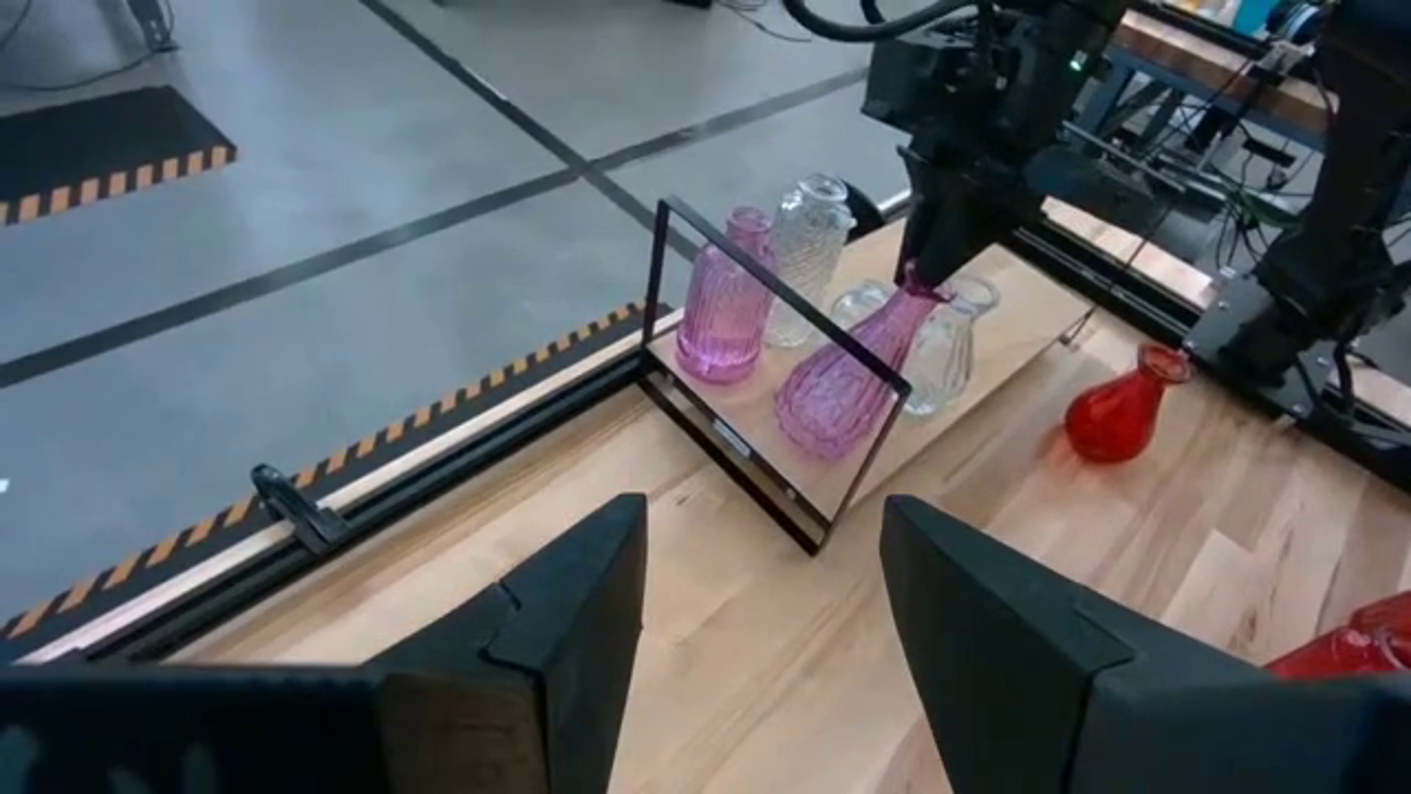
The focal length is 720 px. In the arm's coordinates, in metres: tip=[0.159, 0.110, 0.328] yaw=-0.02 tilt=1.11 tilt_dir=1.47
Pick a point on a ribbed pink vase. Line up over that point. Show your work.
Ribbed pink vase: at (834, 398)
Spot straight below the gripper: below the image
Gap right in the image ≈ 0.109 m
Gap up in the image ≈ 0.269 m
Image right, in the arm's axes = (cos(yaw), sin(yaw)) = (cos(-0.02), sin(-0.02)) = (1.000, -0.020)
Image up, in the arm's axes = (-sin(yaw), cos(yaw)) = (0.020, 1.000)
Move = gap right · image right + gap up · image up = 0.109 · (1.000, -0.020) + 0.269 · (0.020, 1.000) = (0.114, 0.267) m
Target = tip + move = (0.159, 0.110) + (0.114, 0.267) = (0.273, 0.377) m
Distance to move = √(0.114² + 0.267²) = 0.290 m
Lined up before moving (within 0.02 m)? 0.290 ≥ 0.02, so no
